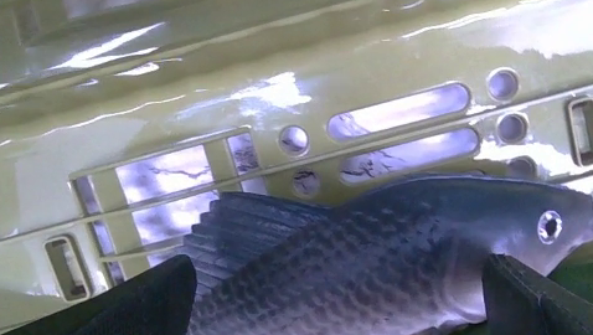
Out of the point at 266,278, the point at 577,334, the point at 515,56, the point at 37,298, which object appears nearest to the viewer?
the point at 577,334

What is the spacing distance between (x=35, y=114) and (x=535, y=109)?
17.4cm

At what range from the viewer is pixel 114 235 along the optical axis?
202mm

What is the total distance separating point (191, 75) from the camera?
0.191 meters

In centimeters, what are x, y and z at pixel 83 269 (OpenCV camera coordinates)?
(-7.7, 3.8, 20.4)

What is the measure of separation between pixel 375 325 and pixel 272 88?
3.47 inches

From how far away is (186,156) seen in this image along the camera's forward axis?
196 millimetres

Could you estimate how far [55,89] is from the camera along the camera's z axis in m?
0.196

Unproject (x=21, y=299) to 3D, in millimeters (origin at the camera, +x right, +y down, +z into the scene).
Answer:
(-100, 49, 207)

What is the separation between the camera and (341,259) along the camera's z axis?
6.06 inches

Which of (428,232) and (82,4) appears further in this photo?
(82,4)

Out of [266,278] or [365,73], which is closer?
[266,278]

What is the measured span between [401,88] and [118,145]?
0.101m

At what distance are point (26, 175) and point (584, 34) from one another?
0.202 meters

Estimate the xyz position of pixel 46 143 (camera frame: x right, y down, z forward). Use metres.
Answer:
(-0.086, -0.008, 0.199)

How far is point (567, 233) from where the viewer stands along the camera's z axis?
15.4 cm

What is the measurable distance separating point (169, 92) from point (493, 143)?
0.377 ft

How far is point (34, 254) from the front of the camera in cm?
20.5

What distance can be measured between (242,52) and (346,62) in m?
0.036

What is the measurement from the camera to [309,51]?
0.618ft

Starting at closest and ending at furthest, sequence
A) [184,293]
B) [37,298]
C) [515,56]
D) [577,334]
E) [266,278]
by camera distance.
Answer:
[577,334], [184,293], [266,278], [515,56], [37,298]

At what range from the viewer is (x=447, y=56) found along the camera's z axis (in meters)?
0.185

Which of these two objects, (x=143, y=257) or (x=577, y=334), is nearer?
(x=577, y=334)
